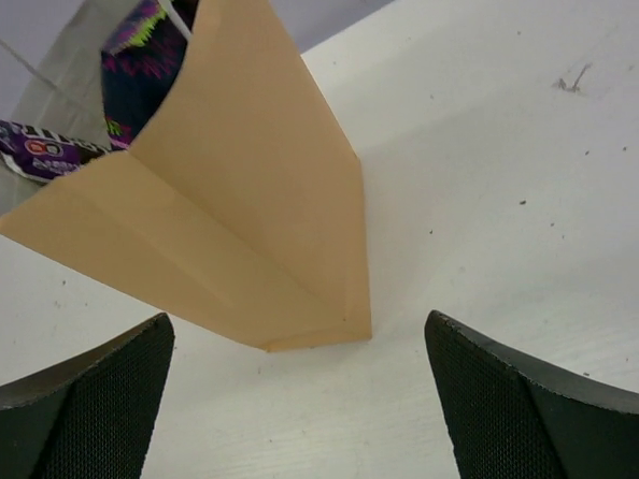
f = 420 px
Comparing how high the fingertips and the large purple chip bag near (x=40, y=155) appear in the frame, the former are lower.
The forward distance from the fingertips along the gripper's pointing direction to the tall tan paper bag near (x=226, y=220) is 7.7 cm.
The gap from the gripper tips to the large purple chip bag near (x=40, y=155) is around 21.1 cm.
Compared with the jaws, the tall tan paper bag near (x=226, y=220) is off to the left.
